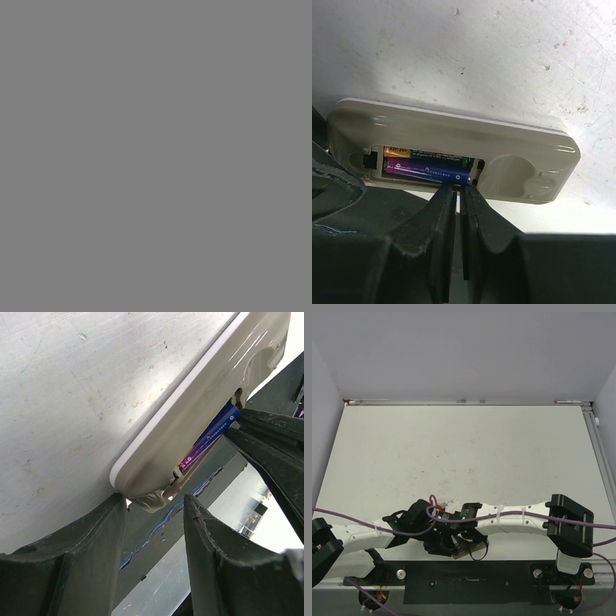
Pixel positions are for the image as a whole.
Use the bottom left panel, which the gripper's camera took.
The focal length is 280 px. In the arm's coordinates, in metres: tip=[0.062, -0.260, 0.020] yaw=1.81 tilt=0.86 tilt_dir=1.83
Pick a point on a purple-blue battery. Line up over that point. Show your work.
Purple-blue battery: pixel (209, 435)
Where the gripper would land: (153, 498)
Offset right in the picture ≈ 0.036 m
Offset up in the picture ≈ 0.026 m
Picture right, in the arm's axes = (cos(yaw), sin(yaw)) = (cos(1.81), sin(1.81)) = (-0.237, 0.972)
Picture up, in the arm's axes = (-sin(yaw), cos(yaw)) = (-0.972, -0.237)
Move = offset right · picture right + offset up · picture up = 0.036 · (-0.237, 0.972) + 0.026 · (-0.972, -0.237) = (-0.034, 0.029) m
Goal = tip + move = (0.062, -0.260) + (-0.034, 0.029) = (0.028, -0.231) m
Distance to move = √((-0.034)² + 0.029²) = 0.045 m
Lined up before the move (within 0.02 m)? 0.045 ≥ 0.02, so no
